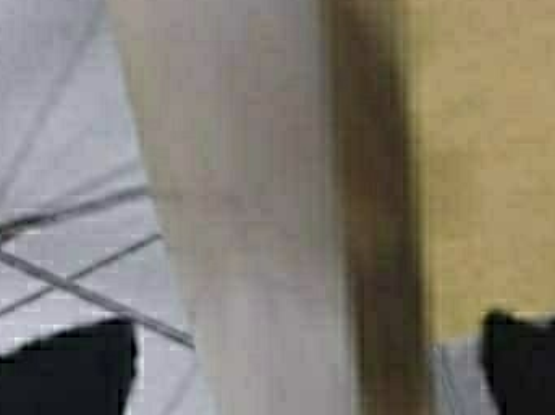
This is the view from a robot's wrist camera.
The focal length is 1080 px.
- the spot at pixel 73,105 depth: 0.879 m
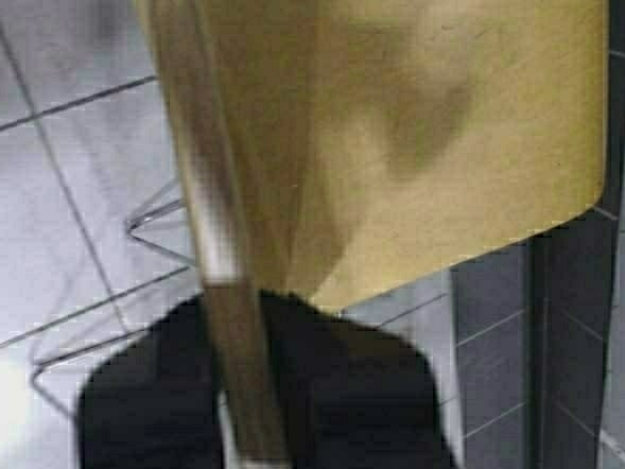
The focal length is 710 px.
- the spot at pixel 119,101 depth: 0.846 m
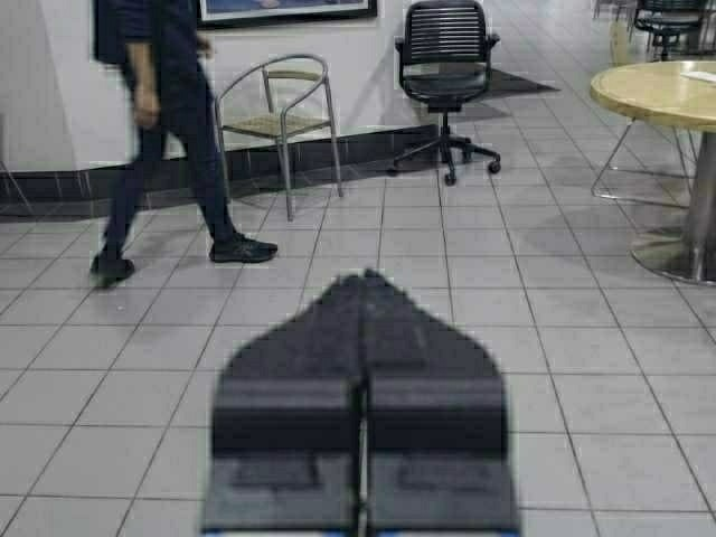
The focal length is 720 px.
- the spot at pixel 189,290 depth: 2.607 m
